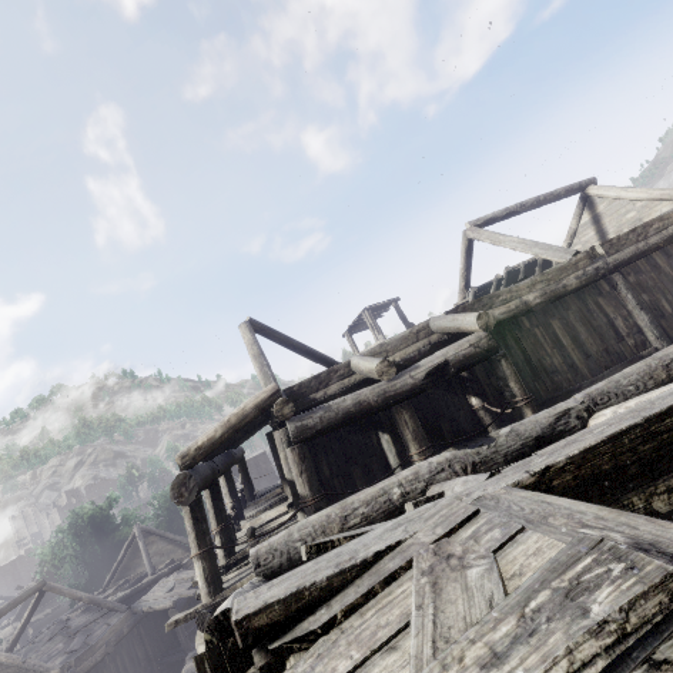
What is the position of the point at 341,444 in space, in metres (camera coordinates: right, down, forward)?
(0.05, 2.62, 11.16)

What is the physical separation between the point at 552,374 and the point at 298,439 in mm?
6854

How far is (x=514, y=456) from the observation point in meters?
5.60

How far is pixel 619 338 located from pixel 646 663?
12415mm

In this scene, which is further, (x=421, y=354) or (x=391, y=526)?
(x=421, y=354)

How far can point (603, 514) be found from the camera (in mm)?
2481

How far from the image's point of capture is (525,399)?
9.42 metres

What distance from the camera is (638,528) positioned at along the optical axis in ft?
7.32

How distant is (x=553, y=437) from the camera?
571 cm

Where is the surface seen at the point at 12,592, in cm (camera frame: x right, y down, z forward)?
(-5205, 4107, 6850)

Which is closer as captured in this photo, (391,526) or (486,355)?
(391,526)

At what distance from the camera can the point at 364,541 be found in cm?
345

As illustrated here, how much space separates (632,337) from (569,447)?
33.9ft

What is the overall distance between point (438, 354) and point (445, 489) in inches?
205

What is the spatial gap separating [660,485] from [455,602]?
7.12ft

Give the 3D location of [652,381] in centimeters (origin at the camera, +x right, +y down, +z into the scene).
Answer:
(379, 55, 601)

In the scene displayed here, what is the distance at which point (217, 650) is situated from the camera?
3003 millimetres

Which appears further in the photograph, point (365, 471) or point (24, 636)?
point (24, 636)

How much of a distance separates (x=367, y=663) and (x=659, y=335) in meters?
12.7

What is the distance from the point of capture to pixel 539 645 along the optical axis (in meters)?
1.66

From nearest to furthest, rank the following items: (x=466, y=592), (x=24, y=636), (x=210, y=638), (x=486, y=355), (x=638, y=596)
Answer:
(x=638, y=596), (x=466, y=592), (x=210, y=638), (x=486, y=355), (x=24, y=636)

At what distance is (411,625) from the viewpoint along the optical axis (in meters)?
2.30

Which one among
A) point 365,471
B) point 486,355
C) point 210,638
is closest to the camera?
point 210,638
